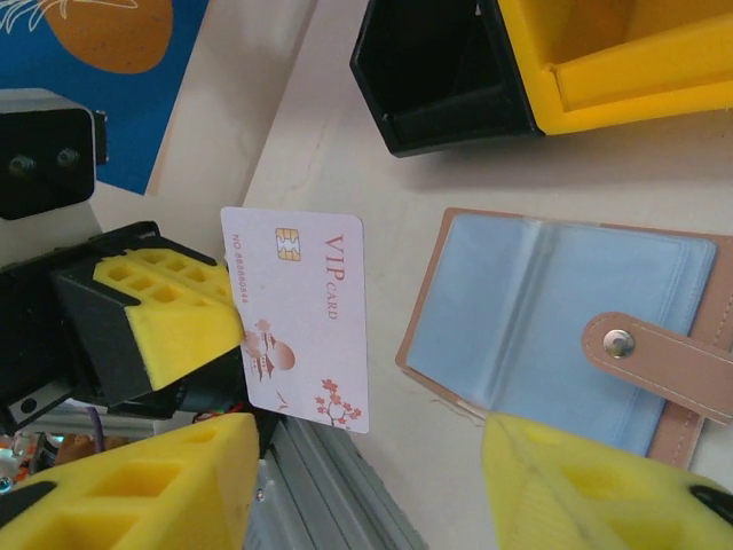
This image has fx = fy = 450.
Q1. My hand camera: how far up or down to the black bin at pixel (447, 69) from my aim?
A1. Up: 0.060 m

Q2. what's the side-to-side gap from the fingers to the black bin at pixel (447, 69)
A2. Right: 0.053 m

Q3. Sideways distance, fingertips to the white VIP credit card at pixel (300, 315)?
A3. Left: 0.025 m

Q4. How far must the end effector move forward until its tips are level with the white VIP credit card at pixel (300, 315)?
A4. Around 0.069 m

